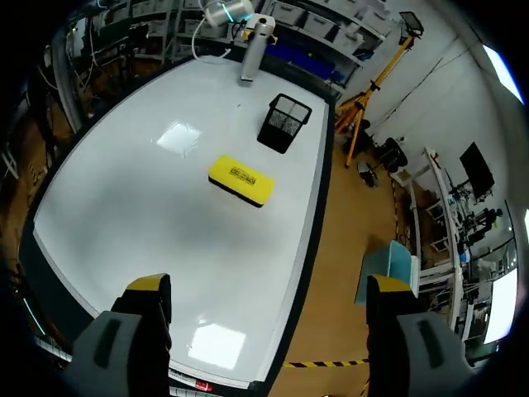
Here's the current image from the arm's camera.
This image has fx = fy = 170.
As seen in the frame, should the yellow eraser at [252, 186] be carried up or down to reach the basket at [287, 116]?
up

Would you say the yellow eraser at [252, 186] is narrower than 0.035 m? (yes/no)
no

